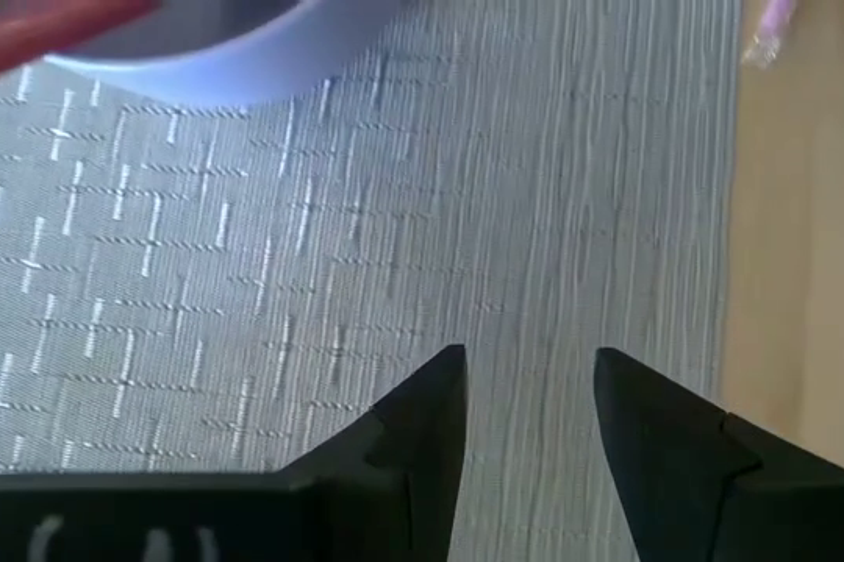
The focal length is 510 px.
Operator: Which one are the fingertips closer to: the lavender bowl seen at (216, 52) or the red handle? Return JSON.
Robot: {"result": "lavender bowl"}
